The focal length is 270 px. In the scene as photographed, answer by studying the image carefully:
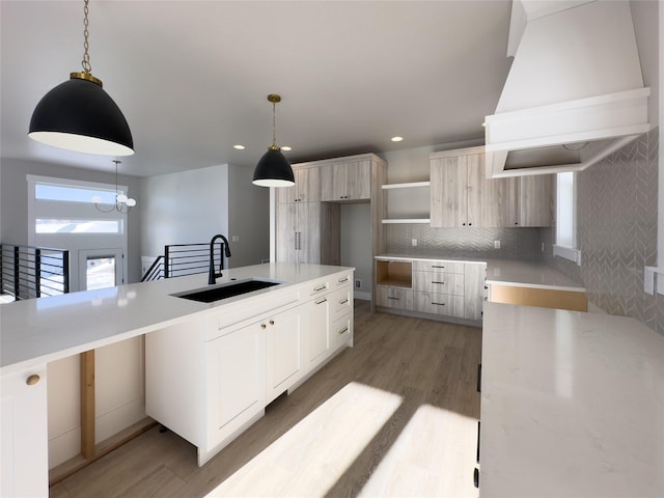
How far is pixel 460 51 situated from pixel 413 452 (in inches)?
112

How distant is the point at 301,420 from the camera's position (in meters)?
1.85

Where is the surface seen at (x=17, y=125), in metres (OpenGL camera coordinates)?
(-4.19, 1.65, -3.64)

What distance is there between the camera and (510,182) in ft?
11.6

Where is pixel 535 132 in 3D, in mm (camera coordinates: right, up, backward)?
(842, 482, -1130)

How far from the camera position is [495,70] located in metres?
2.38

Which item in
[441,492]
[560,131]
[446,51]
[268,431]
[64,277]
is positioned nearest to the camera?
[560,131]

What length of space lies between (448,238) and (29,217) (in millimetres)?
8028

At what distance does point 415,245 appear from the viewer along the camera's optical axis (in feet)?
14.8

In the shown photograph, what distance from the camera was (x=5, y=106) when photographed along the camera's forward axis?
307 centimetres

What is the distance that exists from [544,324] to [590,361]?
14.6 inches

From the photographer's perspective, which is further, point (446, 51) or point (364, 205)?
point (364, 205)

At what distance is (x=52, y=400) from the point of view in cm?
142

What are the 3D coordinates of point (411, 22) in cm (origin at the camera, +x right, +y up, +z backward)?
(54, 154, -186)

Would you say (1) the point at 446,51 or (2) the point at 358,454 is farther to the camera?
(1) the point at 446,51

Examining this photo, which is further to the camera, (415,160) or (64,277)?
(415,160)

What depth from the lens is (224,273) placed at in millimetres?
2506

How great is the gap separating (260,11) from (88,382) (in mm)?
2440

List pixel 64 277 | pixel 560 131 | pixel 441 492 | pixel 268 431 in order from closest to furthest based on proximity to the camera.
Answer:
pixel 560 131, pixel 441 492, pixel 268 431, pixel 64 277

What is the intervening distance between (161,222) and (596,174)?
8084 millimetres

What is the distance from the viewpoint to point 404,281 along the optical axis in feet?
14.5

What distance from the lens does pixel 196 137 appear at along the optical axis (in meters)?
4.14

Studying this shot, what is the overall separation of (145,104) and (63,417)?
303 centimetres
